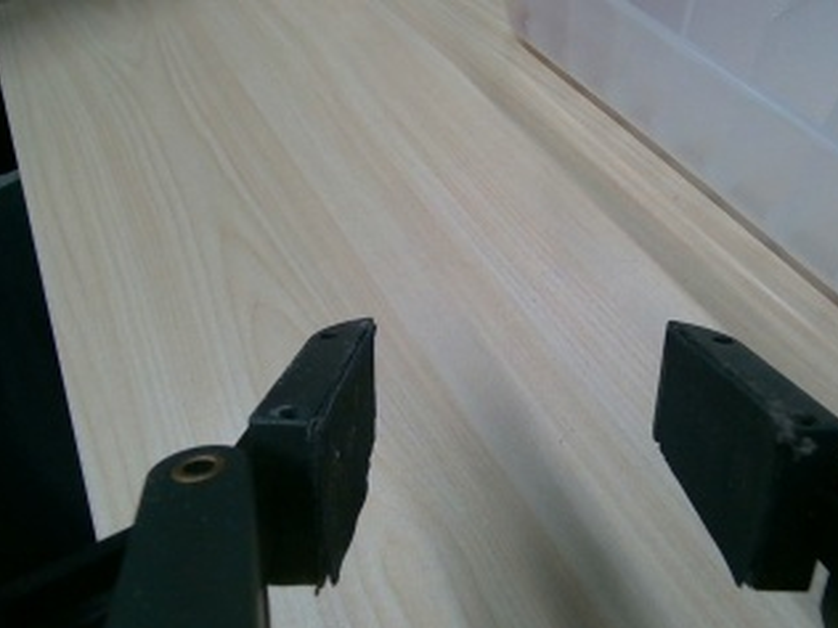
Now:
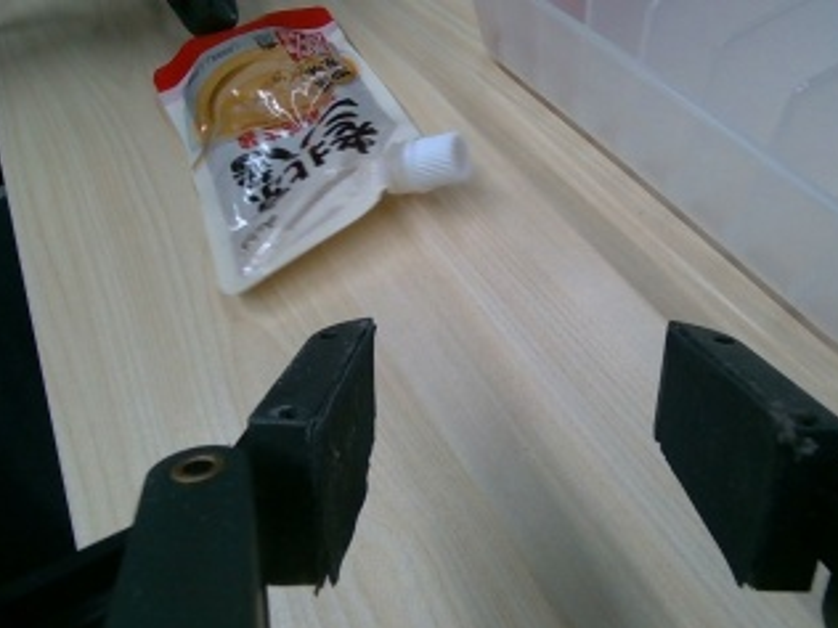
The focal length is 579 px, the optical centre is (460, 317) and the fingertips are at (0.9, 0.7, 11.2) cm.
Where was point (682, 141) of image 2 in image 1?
[727, 121]
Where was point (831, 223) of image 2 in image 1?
out of view
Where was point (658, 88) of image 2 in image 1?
[704, 65]
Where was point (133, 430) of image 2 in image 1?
[152, 419]
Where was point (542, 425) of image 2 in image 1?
[576, 416]
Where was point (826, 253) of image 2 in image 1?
out of view
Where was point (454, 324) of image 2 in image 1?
[483, 312]
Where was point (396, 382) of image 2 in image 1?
[423, 372]
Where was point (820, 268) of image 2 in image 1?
out of view
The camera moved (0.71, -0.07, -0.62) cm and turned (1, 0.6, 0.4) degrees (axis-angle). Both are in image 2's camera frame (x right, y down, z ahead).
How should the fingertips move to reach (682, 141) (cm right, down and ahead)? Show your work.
In image 1: (727, 121)
Lens distortion: small
Without the rotation = (727, 121) rotated by (-1, -0.6, -0.4) degrees = (717, 131)
Shift in x = 717 - 682 = 35 px
Pixels from centre = 717 - 460 = 257 px
Depth = (focal length * move right - pixels from centre * move ahead) / shift = (579 * 0.71 - 257 * (-0.62)) / 35 = (411.09 - (-159.34)) / 35 = 570.43 / 35 = 16.3 cm
Right of the camera = (x - centre x) * depth / focal length = (682 - 460) * 16.3 / 579 = 6.2 cm
Down from the camera = (y - centre y) * depth / focal length = (141 - 317) * 16.3 / 579 = -5.0 cm
Offset = (right, down, depth) - fingertips = (6.2, -5.0, 16.3) - (0.9, 0.7, 11.2) = (5.3, -5.7, 5.1) cm
Between the fingers? no
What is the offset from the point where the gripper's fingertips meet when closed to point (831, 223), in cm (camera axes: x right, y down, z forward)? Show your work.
In image 1: out of view, so can't triangulate
Depth ≈ 13.3 cm
Right of the camera = (x - centre x) * depth / focal length = (831 - 460) * 13.3 / 579 = 8.5 cm
Down from the camera = (y - centre y) * depth / focal length = (223 - 317) * 13.3 / 579 = -2.2 cm
Offset = (right, down, depth) - fingertips = (8.5, -2.2, 13.3) - (0.9, 0.7, 11.2) = (7.6, -2.9, 2.1) cm
Between the fingers? no
